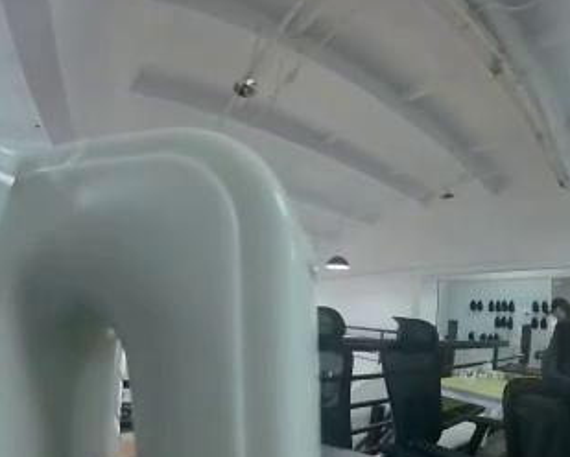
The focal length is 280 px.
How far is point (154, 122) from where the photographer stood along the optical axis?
12.412 ft

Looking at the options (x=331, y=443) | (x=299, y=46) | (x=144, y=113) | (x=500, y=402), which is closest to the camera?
(x=331, y=443)

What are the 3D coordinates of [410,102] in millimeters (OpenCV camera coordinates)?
(1456, -1522, 3146)

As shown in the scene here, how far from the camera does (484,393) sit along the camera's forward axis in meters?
1.257

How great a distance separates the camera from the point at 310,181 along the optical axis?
524.9 cm

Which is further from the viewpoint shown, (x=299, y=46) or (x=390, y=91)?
(x=390, y=91)

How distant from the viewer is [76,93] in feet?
9.621

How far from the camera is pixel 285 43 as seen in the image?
7.986 ft

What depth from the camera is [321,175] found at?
5.058 m

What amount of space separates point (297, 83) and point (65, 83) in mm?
2466

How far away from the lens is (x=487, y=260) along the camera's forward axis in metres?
4.222

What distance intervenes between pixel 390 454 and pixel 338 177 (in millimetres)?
4618

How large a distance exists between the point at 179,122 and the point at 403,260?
4667 millimetres

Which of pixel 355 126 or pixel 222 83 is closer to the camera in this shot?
pixel 222 83

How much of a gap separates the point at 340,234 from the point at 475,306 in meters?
3.303

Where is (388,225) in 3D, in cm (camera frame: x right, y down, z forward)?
(218.5, -10.6, 582.2)

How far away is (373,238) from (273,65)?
4.189 metres

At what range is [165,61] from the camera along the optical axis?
2.836 m

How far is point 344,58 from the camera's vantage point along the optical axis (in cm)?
271.6

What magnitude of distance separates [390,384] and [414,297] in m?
4.512

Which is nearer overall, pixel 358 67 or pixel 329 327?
pixel 329 327

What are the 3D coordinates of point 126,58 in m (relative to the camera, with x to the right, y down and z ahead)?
(-1.615, -1.906, 2.602)

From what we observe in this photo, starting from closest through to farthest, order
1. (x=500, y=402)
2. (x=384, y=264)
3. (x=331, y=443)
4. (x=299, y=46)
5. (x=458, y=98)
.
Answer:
(x=331, y=443)
(x=500, y=402)
(x=299, y=46)
(x=458, y=98)
(x=384, y=264)
